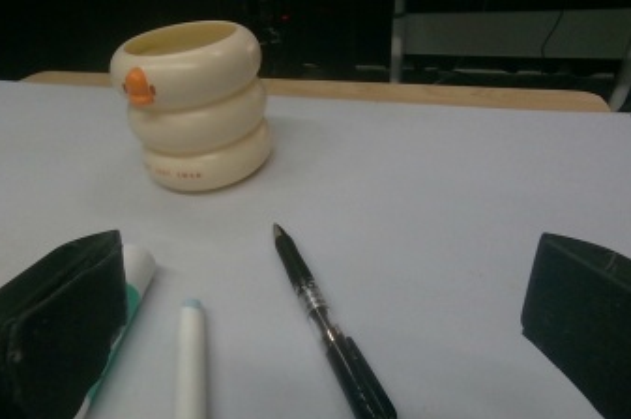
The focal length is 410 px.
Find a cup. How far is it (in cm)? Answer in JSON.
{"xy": [184, 68], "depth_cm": 24.3}
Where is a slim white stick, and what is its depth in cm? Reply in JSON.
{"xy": [193, 320], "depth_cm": 19.8}
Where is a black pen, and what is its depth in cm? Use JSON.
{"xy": [369, 401], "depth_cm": 15.9}
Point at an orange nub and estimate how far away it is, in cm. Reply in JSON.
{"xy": [141, 90], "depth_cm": 24.7}
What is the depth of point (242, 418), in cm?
16.8
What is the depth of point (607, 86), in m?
1.489
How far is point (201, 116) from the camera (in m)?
0.262
